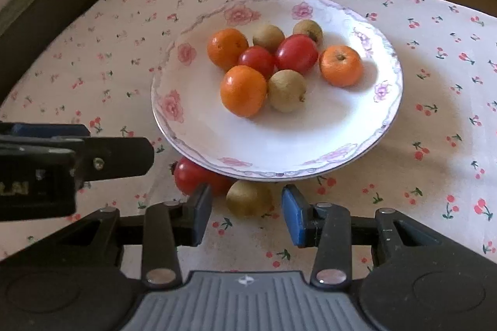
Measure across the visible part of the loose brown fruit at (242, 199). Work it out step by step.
Real size: about 2.8 cm
Edges: (225, 199), (273, 199)
Size in pixels = 273 - 225 = 48 px
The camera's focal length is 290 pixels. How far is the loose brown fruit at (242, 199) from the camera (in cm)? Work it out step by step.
Depth = focal length * real size / size in pixels = 290 * 2.8 / 48 = 16.9 cm
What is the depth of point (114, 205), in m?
0.194
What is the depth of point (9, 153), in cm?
6.2
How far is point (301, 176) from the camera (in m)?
0.150
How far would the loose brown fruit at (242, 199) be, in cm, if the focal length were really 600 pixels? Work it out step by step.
Depth = focal length * real size / size in pixels = 600 * 2.8 / 48 = 35.0 cm
